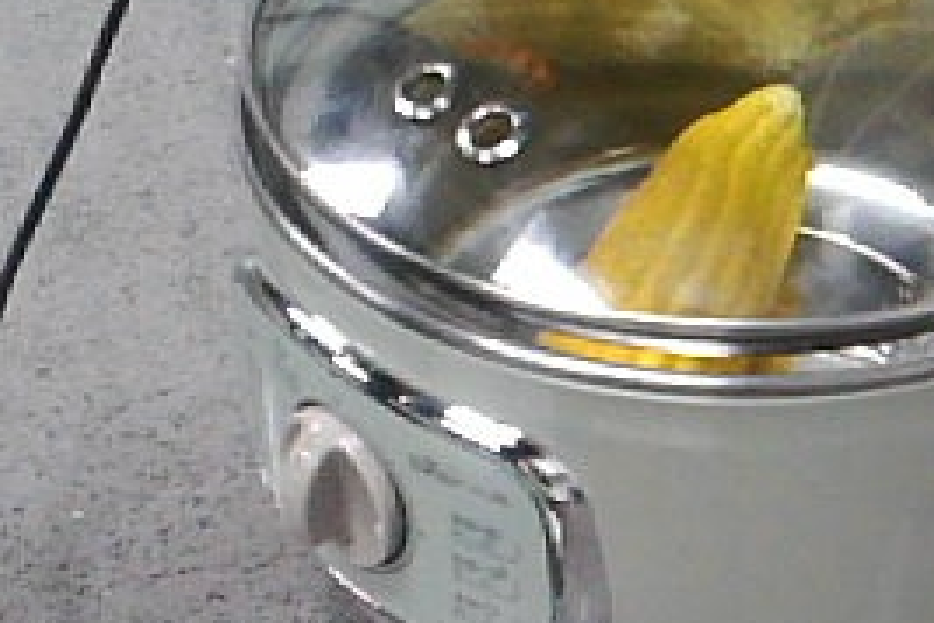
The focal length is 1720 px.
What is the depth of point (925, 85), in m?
0.497
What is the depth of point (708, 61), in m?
0.513
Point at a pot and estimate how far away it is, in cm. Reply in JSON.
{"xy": [813, 523], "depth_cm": 35.7}
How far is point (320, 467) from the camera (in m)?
0.375
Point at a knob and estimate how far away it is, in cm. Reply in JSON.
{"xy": [337, 495], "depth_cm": 38.2}
